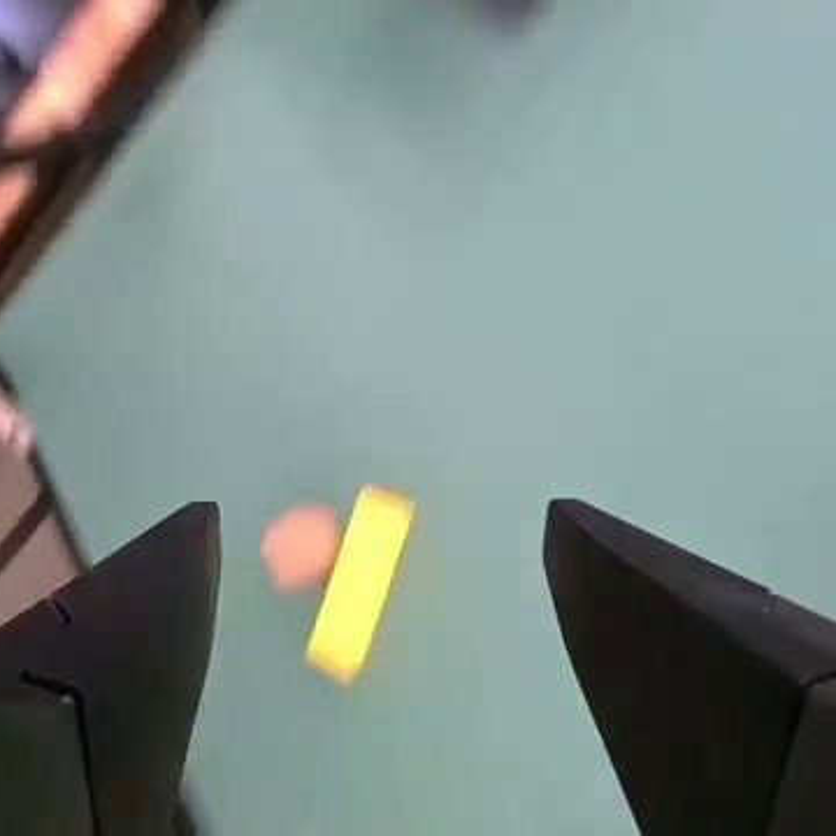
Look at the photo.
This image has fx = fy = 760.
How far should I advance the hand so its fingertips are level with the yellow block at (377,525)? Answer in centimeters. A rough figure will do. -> 26 cm
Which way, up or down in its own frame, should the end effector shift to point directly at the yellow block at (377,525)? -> down
